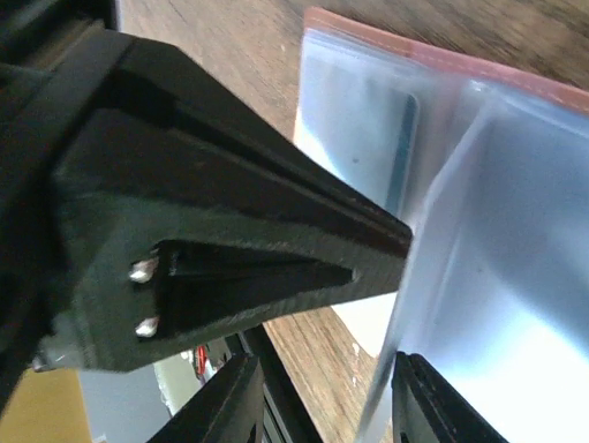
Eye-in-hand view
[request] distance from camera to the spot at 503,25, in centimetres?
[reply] Roughly 10 cm
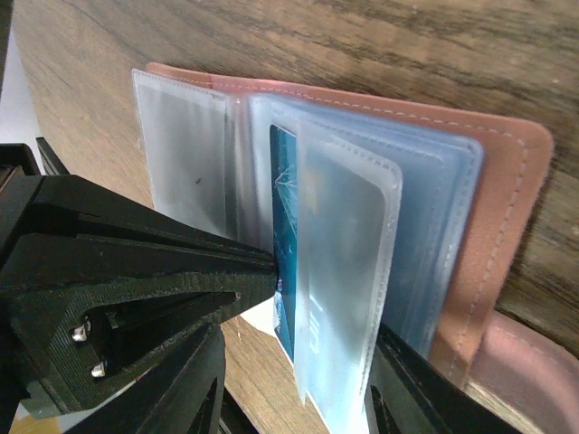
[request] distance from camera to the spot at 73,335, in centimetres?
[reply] Roughly 10 cm
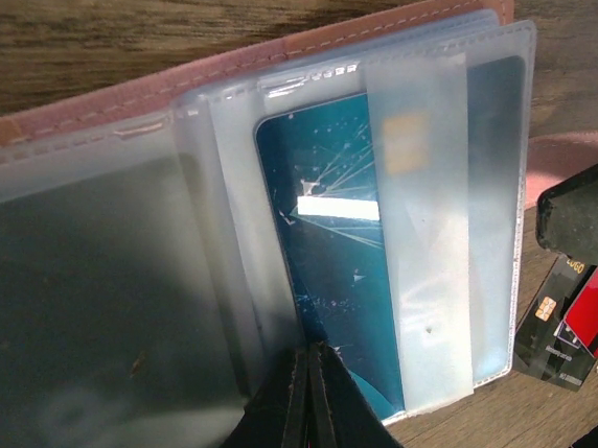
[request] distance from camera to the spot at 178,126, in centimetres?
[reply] Roughly 6 cm
